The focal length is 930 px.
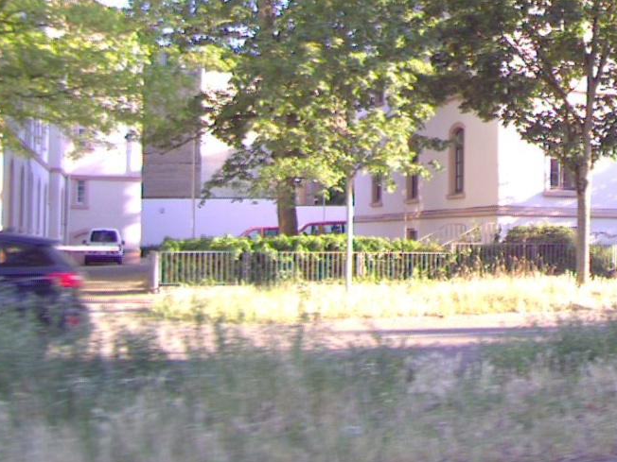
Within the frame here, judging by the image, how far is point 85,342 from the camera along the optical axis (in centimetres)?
690

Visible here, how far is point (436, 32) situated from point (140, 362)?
13534 millimetres

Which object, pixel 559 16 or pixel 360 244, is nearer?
pixel 559 16

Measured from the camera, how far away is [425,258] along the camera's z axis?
84.2 feet

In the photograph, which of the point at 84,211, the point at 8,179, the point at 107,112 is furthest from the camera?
the point at 84,211

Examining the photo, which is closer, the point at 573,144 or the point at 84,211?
the point at 573,144

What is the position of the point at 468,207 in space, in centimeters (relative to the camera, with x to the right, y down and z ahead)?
(538, -75, 3098)

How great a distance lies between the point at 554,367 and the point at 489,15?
528 inches

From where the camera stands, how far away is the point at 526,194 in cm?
2963

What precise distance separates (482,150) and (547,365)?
77.0 feet

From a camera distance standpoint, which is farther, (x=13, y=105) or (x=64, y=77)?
(x=13, y=105)

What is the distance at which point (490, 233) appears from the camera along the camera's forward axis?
85.8ft

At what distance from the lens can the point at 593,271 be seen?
68.1ft

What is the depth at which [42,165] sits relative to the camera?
48350 mm

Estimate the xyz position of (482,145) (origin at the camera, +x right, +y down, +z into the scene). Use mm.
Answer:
(5690, -2718, 30234)

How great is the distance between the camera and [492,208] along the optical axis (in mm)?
29229

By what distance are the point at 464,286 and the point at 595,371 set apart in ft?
40.8

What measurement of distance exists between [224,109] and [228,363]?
27.7 metres

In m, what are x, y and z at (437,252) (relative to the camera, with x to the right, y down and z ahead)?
(3.48, 0.56, 25.06)

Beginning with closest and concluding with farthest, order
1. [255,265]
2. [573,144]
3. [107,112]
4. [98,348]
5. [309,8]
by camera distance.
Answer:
[98,348], [309,8], [573,144], [107,112], [255,265]

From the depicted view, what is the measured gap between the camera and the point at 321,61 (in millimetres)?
17797

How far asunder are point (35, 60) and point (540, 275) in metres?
11.7

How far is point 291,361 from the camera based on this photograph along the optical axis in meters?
6.22
